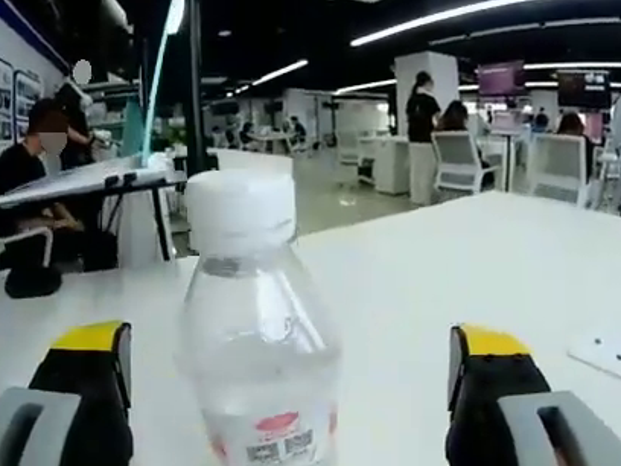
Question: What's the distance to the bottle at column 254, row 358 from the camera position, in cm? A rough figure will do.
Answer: Estimated at 9cm.

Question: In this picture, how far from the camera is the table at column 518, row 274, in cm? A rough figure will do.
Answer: It's about 37cm away.

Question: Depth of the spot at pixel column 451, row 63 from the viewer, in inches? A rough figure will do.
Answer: It's 194in away.

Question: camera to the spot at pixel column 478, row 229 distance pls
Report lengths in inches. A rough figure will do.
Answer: The spot at pixel column 478, row 229 sits about 22in away.

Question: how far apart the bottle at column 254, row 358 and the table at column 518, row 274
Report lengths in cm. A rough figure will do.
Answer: ~41cm

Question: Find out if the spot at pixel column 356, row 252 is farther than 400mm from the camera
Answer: Yes

